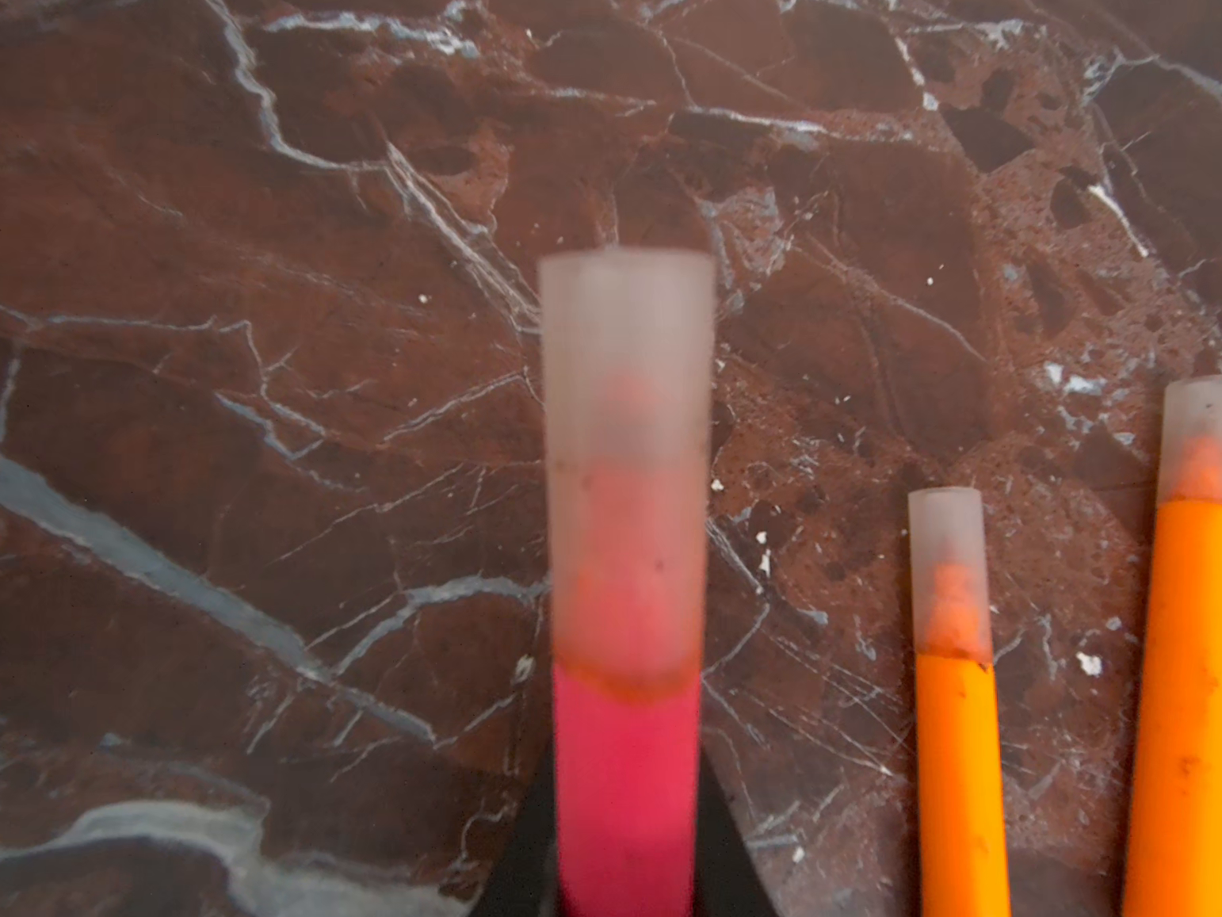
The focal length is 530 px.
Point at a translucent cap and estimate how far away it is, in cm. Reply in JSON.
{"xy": [1202, 402], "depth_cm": 14.4}
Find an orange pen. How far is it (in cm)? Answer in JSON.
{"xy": [1181, 871], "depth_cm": 11.1}
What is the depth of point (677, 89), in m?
0.158
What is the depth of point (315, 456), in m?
0.118
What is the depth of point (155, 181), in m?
0.128
